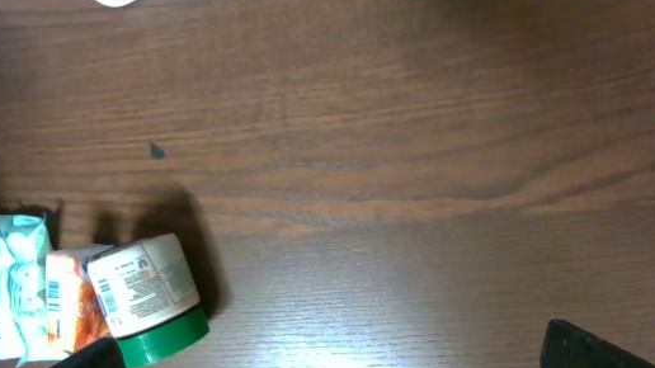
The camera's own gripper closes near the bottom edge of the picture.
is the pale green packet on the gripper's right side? no
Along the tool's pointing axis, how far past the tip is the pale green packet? approximately 8.6 inches
